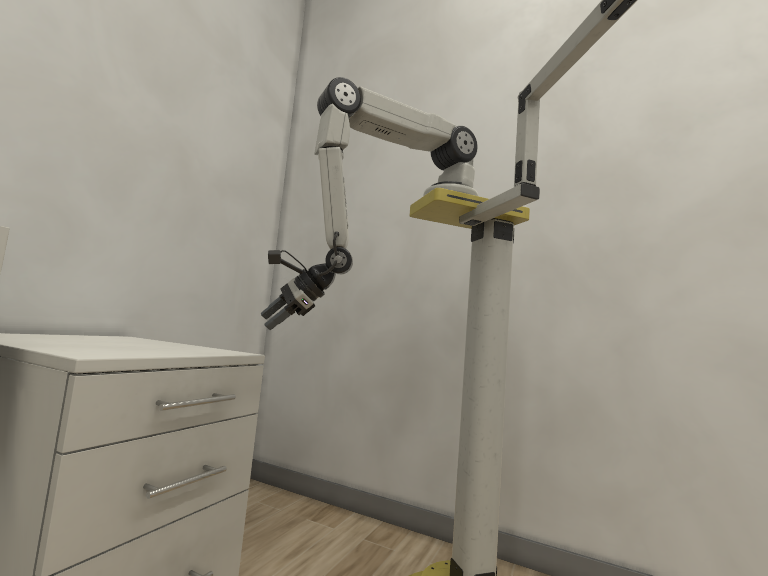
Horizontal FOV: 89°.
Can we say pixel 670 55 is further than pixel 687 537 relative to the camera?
Yes

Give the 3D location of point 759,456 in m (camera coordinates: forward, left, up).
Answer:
(1.022, -0.984, -0.442)

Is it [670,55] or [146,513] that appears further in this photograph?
[670,55]

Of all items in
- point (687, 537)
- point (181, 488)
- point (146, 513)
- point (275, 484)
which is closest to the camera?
point (146, 513)

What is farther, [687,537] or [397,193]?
[397,193]

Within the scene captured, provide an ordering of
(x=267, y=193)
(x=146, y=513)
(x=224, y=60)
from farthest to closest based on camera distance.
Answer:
(x=267, y=193)
(x=224, y=60)
(x=146, y=513)

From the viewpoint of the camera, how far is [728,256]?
1107mm

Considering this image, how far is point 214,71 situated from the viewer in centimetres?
149.0

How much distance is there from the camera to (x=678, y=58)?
1228mm

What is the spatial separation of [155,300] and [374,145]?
41.02 inches

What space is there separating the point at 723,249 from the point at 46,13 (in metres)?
1.948

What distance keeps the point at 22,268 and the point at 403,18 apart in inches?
65.54

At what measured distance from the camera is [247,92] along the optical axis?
1641mm

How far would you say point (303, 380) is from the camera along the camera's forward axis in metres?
1.662

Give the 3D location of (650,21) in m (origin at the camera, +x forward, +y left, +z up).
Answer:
(1.277, -0.873, 0.873)

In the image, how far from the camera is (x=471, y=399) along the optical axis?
3.072 ft

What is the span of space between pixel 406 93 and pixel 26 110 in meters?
1.249

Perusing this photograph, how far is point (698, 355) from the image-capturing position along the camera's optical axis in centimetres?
110.5

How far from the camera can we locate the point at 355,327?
5.215 feet

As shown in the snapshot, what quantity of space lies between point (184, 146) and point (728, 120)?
1.741 m

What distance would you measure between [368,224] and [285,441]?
98.5 cm

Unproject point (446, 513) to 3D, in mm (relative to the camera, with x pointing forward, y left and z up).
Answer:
(1338, -214, -774)

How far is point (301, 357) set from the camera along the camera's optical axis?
5.520 feet
